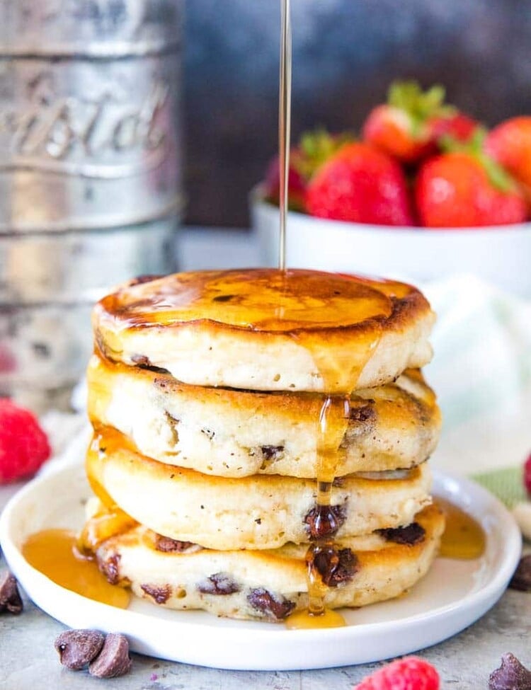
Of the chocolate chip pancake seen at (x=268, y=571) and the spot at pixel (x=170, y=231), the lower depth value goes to the chocolate chip pancake seen at (x=268, y=571).
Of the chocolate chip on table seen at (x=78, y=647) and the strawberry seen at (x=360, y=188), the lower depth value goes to the chocolate chip on table.
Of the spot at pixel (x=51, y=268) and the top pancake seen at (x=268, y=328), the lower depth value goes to the top pancake seen at (x=268, y=328).
